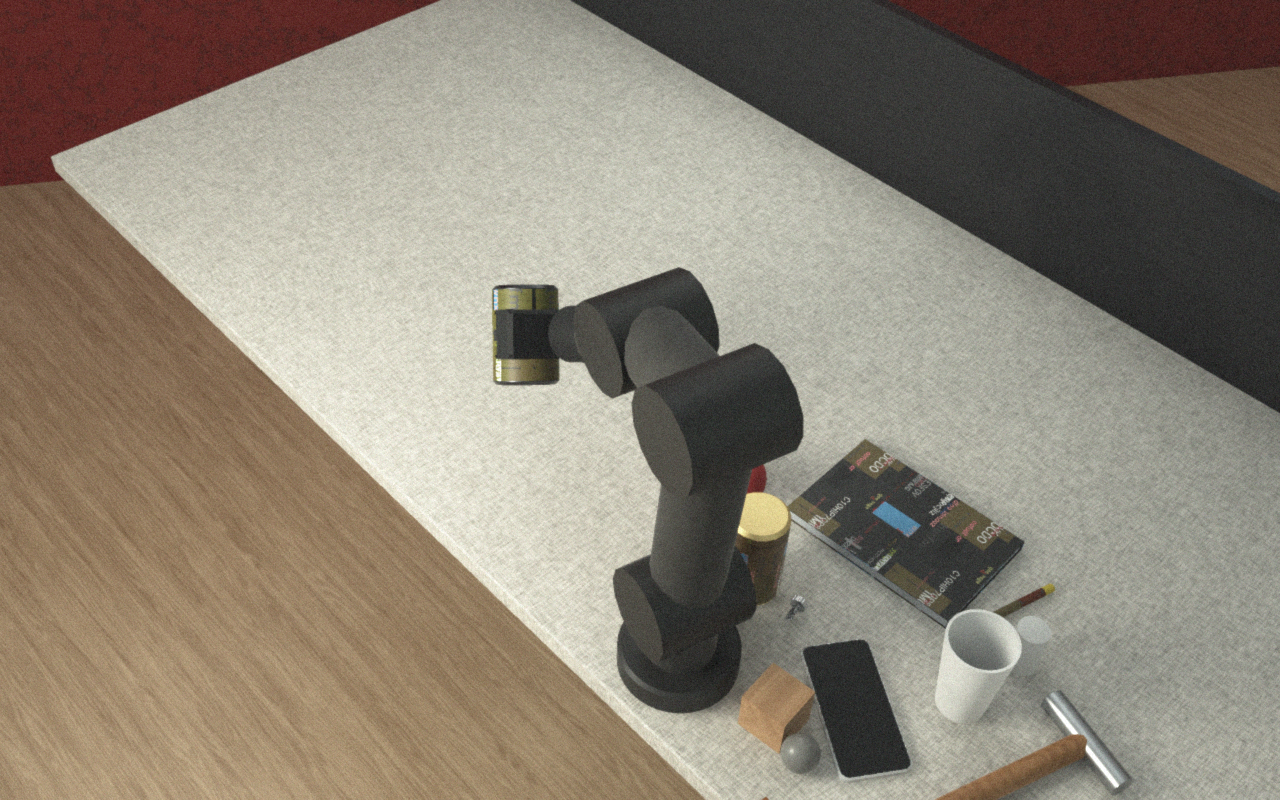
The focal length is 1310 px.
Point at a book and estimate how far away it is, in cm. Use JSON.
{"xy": [905, 531], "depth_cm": 150.5}
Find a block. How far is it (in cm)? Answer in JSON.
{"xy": [775, 707], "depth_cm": 129.6}
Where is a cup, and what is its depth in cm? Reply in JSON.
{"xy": [980, 650], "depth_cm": 134.4}
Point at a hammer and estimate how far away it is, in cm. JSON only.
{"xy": [1052, 758], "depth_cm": 129.6}
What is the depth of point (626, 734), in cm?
234.8
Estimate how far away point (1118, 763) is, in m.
1.29
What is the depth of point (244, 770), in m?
2.28
